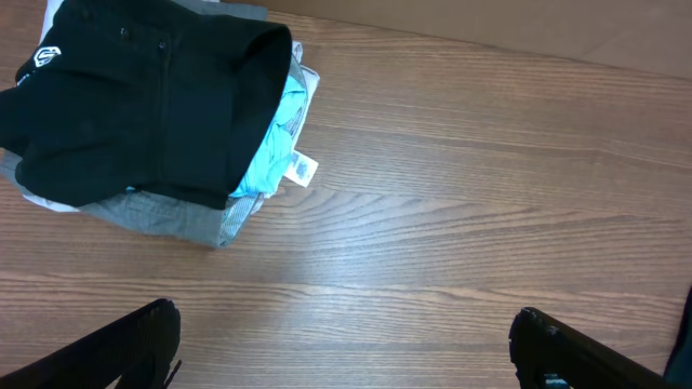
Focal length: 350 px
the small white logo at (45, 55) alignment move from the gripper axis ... Left by 26 centimeters / up by 5 centimeters.
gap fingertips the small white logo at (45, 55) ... 37 centimeters.
